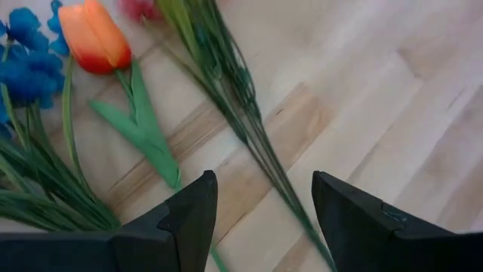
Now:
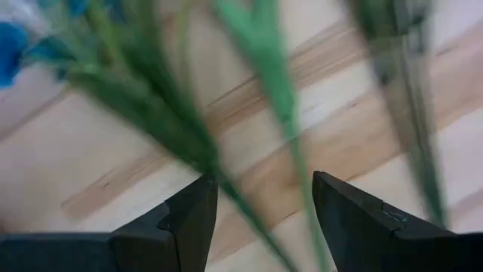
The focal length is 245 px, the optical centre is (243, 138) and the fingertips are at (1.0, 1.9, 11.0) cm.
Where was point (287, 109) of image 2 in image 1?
[172, 180]
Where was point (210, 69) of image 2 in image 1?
[104, 161]
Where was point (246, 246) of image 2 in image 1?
out of view
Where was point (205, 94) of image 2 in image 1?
[105, 182]
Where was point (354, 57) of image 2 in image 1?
[219, 127]
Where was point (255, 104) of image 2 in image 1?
[150, 179]
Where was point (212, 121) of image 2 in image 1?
[114, 203]
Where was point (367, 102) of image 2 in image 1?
[238, 156]
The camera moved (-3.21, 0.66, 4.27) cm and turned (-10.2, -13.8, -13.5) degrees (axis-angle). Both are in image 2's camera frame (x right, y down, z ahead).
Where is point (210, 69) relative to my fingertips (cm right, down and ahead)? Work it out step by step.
In image 1: (104, 161)
Lens distortion: small
Without the rotation = (104, 161) rotated by (10.2, 13.8, 13.5) degrees = (176, 94)
Shift in x = 176 - 210 = -34 px
Pixels from centre = 176 - 243 = -67 px
Depth = (focal length * move right - pixels from centre * move ahead) / shift = (245 * (-3.21) - (-67) * 4.27) / (-34) = (-786.45 - (-286.09)) / (-34) = -500.36 / (-34) = 14.7 cm
Right of the camera = (x - centre x) * depth / focal length = (210 - 243) * 14.7 / 245 = -2.0 cm
Down from the camera = (y - centre y) * depth / focal length = (69 - 138) * 14.7 / 245 = -4.1 cm
From the fingertips = (right, down, depth) - fingertips = (-2.0, -4.1, 14.7) - (1.0, 1.9, 11.0) = (-3.0, -6.0, 3.7) cm
Between the fingers? no
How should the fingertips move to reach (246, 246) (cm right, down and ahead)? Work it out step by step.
In image 1: out of view, so can't triangulate
Depth ≈ 15.7 cm
Right of the camera = (x - centre x) * depth / focal length = (246 - 243) * 15.7 / 245 = 0.2 cm
Down from the camera = (y - centre y) * depth / focal length = (246 - 138) * 15.7 / 245 = 6.9 cm
From the fingertips = (right, down, depth) - fingertips = (0.2, 6.9, 15.7) - (1.0, 1.9, 11.0) = (-0.8, 5.0, 4.7) cm
Between the fingers? no
